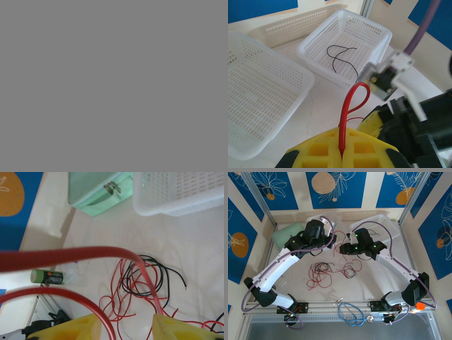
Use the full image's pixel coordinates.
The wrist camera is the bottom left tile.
The width across the small green cylinder @ x=47, y=276 works out to 48 mm.
Measured from the camera, the small green cylinder @ x=47, y=276 is 527 mm away.
